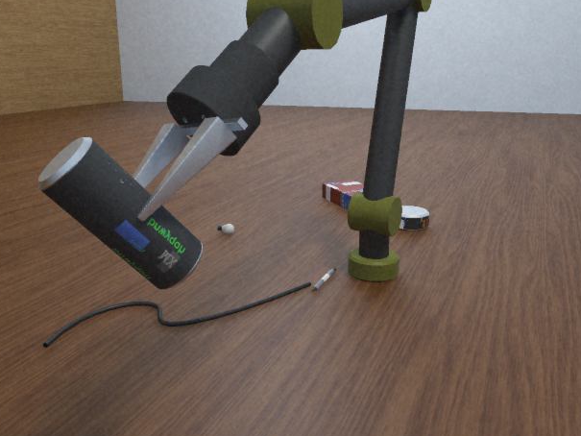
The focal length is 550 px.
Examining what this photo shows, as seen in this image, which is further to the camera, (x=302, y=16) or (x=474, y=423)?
(x=474, y=423)

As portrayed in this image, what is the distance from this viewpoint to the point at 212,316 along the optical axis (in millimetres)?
786

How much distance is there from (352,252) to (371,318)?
0.182 meters

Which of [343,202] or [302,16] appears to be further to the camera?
[343,202]

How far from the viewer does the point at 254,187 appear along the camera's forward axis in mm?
1570

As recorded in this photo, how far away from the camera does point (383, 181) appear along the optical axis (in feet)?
2.946

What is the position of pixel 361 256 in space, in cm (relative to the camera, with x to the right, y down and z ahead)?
(11.9, 6.5, 93.2)

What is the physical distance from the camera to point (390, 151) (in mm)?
896

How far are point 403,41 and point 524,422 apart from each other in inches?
23.05

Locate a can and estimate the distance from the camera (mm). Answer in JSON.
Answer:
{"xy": [117, 212], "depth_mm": 409}

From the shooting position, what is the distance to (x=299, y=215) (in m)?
1.296

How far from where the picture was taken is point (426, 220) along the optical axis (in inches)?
46.60

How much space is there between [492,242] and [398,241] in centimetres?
18.5

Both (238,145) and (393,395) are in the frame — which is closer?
(238,145)

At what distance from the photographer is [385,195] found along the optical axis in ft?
2.955

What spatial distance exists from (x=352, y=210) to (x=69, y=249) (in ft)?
1.855

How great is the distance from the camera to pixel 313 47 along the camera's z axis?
51.6cm

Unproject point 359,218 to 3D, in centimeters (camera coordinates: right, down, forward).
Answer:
(11.3, 0.1, 90.5)
